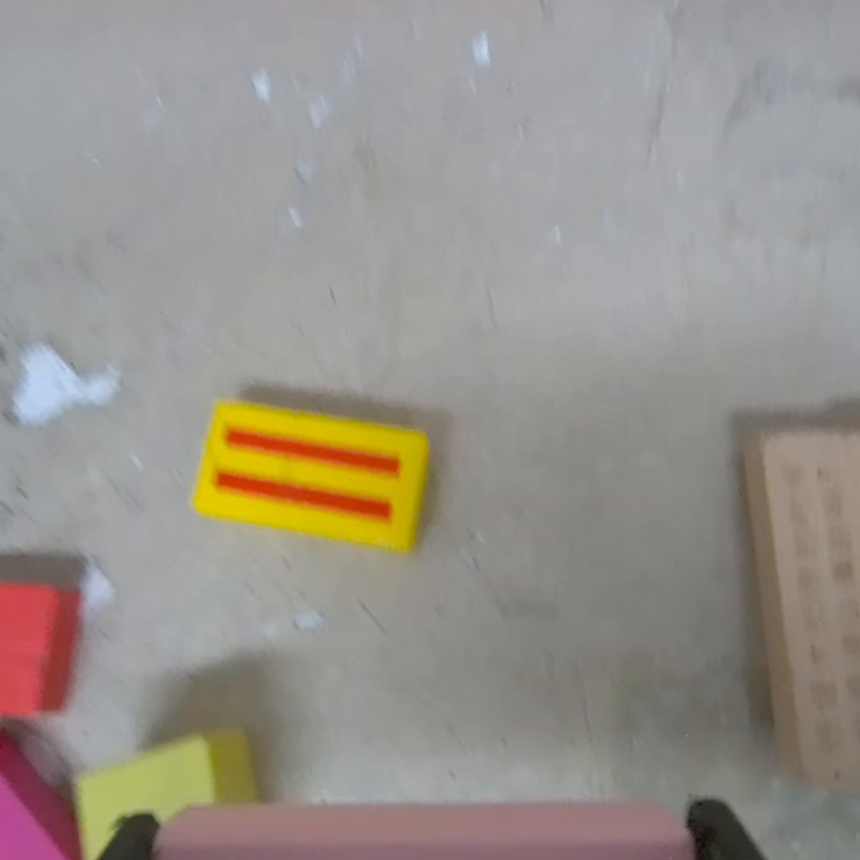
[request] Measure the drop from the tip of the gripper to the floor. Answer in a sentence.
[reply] I'd estimate 4.0 inches.
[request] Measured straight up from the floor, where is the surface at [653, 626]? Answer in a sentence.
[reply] Its height is 0.0 inches.
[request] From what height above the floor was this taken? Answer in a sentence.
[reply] It's 8.1 inches up.
